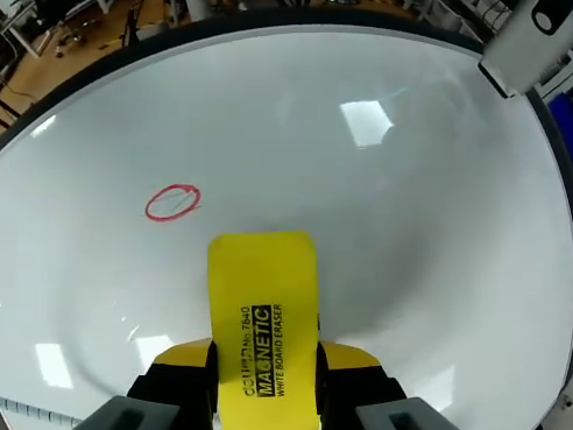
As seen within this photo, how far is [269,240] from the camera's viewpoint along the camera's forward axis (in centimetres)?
9.7

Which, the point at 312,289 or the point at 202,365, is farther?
the point at 312,289

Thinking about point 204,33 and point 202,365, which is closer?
point 202,365

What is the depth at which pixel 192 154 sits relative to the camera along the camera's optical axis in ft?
0.48

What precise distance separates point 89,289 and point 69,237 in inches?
1.75

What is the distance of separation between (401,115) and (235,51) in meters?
0.14

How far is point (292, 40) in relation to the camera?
17.9 centimetres

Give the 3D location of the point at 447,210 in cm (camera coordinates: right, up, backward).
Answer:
(11.8, 0.6, -15.1)

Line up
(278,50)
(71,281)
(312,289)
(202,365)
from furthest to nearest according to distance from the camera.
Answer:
(278,50) > (71,281) > (312,289) > (202,365)

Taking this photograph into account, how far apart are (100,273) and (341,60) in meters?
0.25

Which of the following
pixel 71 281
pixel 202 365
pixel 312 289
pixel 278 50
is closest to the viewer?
pixel 202 365

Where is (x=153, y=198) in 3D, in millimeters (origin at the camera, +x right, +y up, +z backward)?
(-83, 12, -139)

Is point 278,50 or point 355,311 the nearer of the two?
point 355,311

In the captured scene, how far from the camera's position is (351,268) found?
137mm

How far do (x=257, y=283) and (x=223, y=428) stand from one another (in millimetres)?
70

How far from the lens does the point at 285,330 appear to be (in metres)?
0.09

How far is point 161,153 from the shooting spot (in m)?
0.15

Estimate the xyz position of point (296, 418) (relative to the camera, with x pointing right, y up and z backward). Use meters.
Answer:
(0.006, -0.085, -0.077)

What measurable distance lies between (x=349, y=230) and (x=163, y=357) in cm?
11.7

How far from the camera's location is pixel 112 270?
0.413 feet

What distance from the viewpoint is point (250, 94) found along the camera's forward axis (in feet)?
0.53

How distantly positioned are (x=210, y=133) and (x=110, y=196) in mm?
82

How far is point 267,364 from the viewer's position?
0.274 ft
